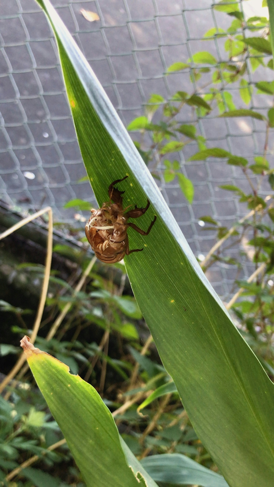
the cicada shell at 113,227 actual length	36 mm
range to the cicada shell at 113,227	192 mm
